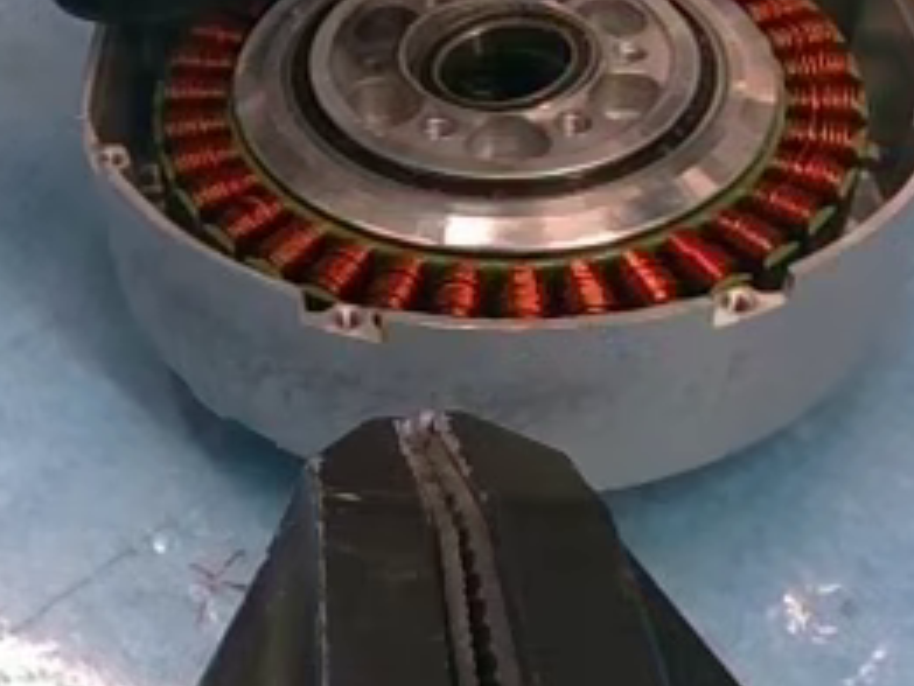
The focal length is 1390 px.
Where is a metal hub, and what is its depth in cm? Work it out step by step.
Position in the image: (562, 106)
Edge pixels: (236, 96), (779, 96)
Apparent size = 779 - 236 = 543 px
True size ≈ 6.0 cm
Distance = focal length * true size / apparent size = 1390 * 6.0 / 543 = 15.4 cm
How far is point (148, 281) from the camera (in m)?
0.145
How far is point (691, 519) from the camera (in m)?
0.147
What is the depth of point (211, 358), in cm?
14.4
